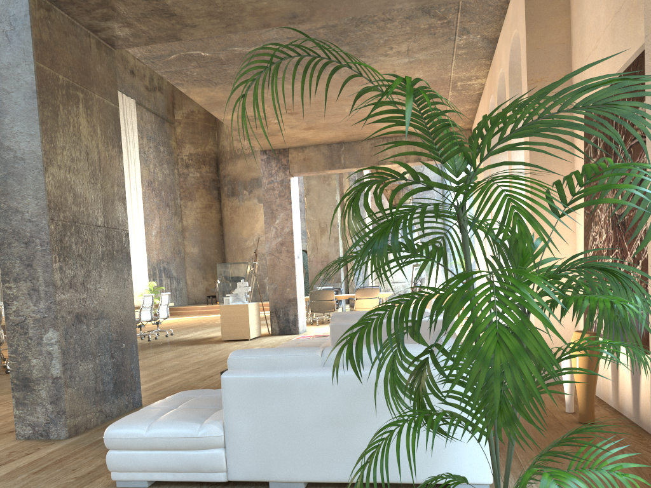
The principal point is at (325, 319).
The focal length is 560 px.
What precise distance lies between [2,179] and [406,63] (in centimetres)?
523

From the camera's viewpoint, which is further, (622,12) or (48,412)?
(48,412)

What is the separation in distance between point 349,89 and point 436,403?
6615 mm

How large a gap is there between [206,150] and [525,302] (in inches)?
1082

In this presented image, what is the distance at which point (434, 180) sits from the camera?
1722 centimetres

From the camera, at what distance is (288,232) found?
11.6 m

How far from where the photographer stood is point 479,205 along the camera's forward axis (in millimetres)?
1492

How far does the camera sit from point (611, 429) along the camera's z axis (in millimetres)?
3666

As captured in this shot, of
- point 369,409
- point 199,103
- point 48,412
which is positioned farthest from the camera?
point 199,103

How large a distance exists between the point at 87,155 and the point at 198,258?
74.2ft

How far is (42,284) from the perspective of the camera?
13.5ft

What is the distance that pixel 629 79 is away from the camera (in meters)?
1.41

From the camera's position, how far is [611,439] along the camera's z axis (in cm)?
345

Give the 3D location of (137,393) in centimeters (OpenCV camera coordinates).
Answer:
(-175, 68, 518)

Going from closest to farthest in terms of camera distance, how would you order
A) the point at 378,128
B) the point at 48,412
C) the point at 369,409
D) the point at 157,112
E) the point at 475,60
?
the point at 369,409
the point at 48,412
the point at 475,60
the point at 378,128
the point at 157,112

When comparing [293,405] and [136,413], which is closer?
[293,405]

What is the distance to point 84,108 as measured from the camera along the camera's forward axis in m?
4.57

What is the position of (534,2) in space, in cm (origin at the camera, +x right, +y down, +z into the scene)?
(187, -282, 498)

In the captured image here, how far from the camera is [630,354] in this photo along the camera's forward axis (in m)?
1.90

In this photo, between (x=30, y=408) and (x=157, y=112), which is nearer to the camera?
(x=30, y=408)

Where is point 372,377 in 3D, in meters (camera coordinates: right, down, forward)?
(0.23, 0.28, 2.76)

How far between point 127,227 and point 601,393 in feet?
14.2

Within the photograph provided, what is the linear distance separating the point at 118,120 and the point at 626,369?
15.3ft
